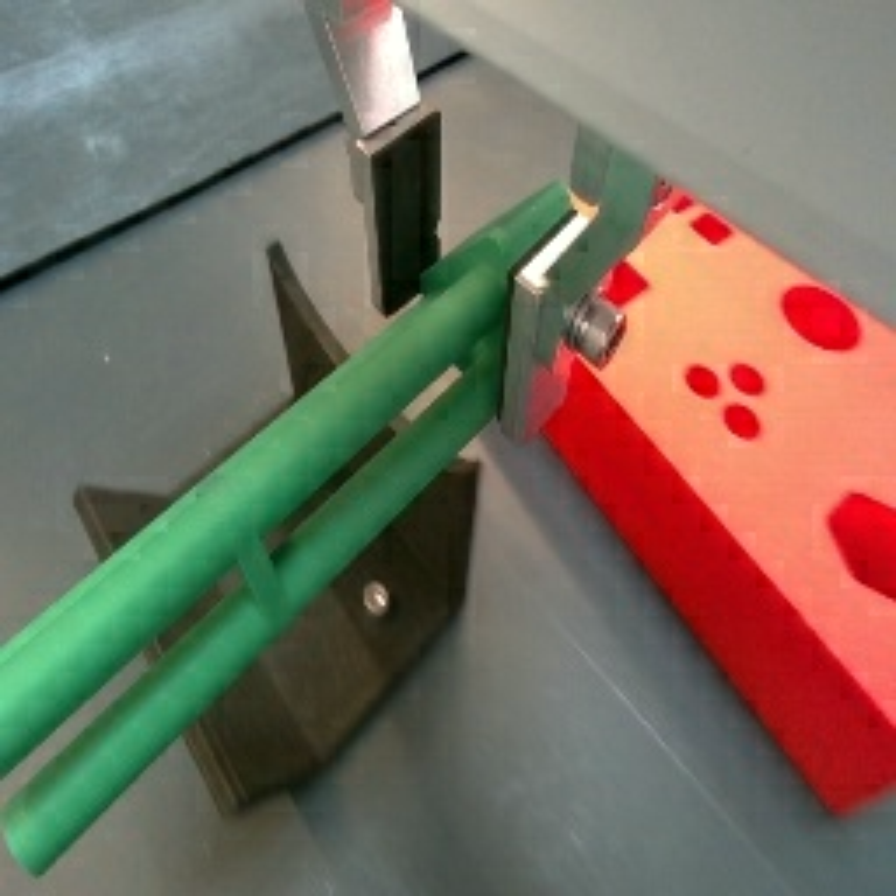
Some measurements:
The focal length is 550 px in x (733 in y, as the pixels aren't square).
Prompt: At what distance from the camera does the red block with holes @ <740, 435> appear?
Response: approximately 22.6 cm

